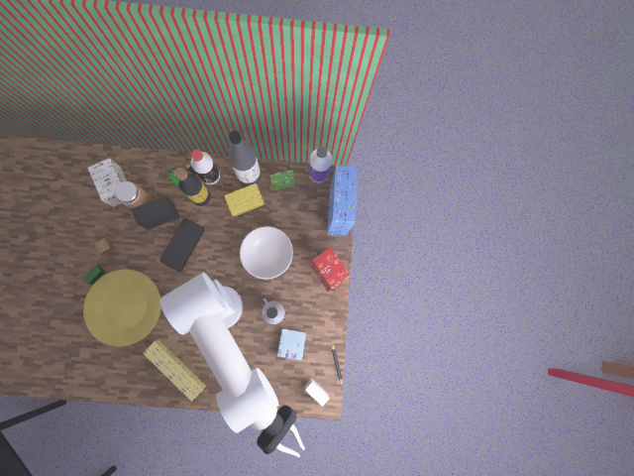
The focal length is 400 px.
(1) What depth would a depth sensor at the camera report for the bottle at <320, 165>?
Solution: 1.17 m
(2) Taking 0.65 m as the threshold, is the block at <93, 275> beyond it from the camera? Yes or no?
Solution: Yes
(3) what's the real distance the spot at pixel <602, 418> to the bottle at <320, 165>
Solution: 1.91 m
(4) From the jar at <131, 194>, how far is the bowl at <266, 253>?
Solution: 0.43 m
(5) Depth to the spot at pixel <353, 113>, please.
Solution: 1.35 m
